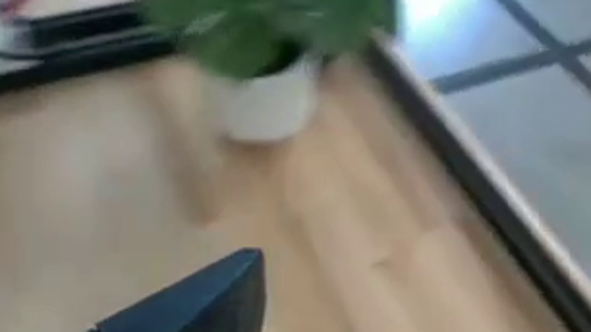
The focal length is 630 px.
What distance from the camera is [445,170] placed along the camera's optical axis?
517 millimetres

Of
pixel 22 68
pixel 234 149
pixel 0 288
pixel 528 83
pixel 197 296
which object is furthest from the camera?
pixel 528 83

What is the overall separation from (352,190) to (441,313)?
127 millimetres

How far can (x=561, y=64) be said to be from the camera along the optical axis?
6.284ft

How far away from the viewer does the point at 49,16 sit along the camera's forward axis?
24.93 inches

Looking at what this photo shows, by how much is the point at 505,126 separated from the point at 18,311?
1512mm

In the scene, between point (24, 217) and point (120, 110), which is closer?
point (24, 217)

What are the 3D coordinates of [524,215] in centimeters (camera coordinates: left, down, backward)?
(-17.8, 3.8, -46.7)

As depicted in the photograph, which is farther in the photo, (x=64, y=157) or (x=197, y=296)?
(x=64, y=157)

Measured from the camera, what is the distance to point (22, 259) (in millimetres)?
475

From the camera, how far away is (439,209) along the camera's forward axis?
0.489 meters

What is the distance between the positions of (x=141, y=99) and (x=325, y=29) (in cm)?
24.4

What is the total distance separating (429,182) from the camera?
1.666 feet

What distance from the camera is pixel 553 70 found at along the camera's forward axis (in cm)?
189.2

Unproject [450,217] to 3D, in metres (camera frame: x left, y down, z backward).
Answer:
(-0.123, 0.040, -0.484)

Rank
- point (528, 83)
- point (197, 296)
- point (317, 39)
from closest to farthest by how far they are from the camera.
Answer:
1. point (197, 296)
2. point (317, 39)
3. point (528, 83)

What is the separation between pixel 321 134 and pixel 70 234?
8.15 inches

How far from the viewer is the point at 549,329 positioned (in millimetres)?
414

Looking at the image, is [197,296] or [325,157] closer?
[197,296]

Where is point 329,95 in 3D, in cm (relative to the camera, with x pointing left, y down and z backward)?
(-3.3, -6.5, -58.2)

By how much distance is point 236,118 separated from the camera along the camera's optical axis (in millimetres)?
515

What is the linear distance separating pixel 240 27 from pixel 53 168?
22.1cm

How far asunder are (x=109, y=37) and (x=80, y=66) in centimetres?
3.9
